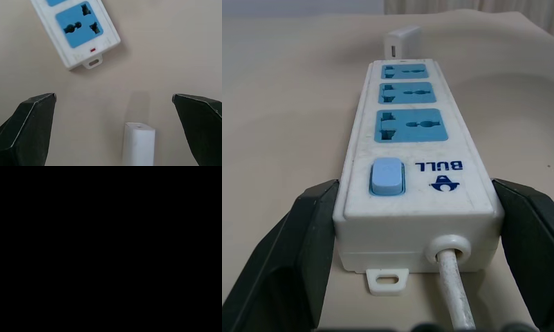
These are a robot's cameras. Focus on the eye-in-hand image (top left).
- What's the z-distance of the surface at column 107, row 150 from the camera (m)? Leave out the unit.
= 0.211
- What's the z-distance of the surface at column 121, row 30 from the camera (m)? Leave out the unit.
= 0.211
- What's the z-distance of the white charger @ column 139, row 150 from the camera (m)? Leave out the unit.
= 0.189
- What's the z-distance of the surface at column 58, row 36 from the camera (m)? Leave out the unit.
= 0.167
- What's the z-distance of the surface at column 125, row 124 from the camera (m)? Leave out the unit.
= 0.211
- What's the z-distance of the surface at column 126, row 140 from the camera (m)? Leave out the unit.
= 0.200
